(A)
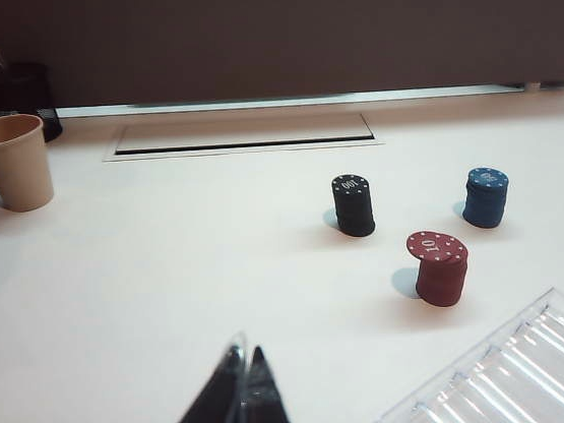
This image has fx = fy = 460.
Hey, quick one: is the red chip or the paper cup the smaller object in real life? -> The red chip
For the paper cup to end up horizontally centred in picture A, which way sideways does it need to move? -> Right
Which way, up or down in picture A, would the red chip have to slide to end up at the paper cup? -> Up
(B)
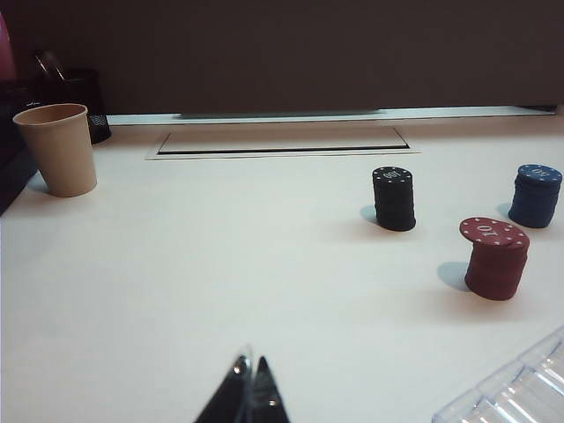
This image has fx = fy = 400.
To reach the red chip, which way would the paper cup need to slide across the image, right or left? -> Right
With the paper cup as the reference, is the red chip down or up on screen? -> Down
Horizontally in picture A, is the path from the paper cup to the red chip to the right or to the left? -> Right
